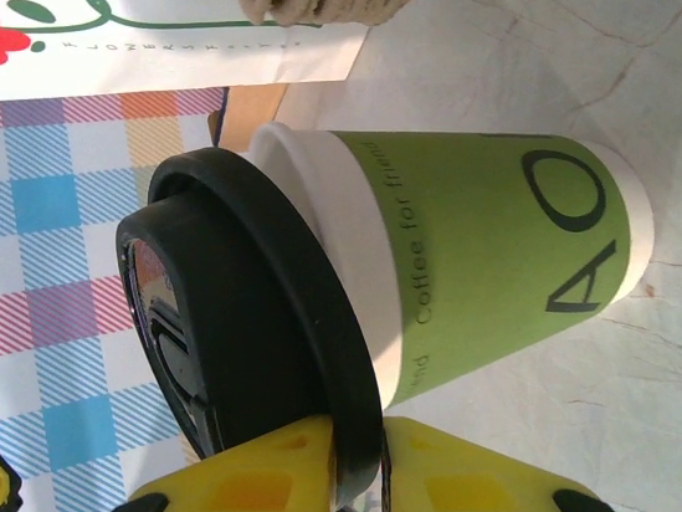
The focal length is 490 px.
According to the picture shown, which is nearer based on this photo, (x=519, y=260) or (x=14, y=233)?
(x=519, y=260)

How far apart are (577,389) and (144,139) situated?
81.1 centimetres

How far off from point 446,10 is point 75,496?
77.2cm

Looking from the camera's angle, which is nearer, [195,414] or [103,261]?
[195,414]

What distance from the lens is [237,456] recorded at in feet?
0.241

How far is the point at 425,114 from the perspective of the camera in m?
0.255

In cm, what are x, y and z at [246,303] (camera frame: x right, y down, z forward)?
(-1.7, 0.9, 9.0)

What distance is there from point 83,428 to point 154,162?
42.9cm

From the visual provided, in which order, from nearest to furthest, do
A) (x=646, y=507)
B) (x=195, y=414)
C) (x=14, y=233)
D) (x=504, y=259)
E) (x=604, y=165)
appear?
1. (x=195, y=414)
2. (x=504, y=259)
3. (x=604, y=165)
4. (x=646, y=507)
5. (x=14, y=233)

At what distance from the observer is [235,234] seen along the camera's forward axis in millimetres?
95

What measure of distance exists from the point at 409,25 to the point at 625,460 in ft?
0.726

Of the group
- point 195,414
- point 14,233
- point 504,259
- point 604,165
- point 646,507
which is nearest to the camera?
point 195,414

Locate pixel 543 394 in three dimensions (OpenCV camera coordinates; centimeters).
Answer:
(8.7, 5.9, 20.6)

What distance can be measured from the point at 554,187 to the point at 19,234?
0.817m

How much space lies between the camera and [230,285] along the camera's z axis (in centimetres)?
9.0

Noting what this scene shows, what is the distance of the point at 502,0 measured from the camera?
0.620ft

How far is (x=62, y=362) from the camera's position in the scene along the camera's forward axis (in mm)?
719

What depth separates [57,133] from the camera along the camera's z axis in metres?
0.792

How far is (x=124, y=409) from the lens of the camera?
72.9 cm

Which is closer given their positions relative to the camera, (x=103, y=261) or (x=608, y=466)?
(x=608, y=466)

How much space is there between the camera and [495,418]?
0.798ft

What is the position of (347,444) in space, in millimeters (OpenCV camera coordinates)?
(1, 33, 86)

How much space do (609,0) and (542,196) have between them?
73 millimetres
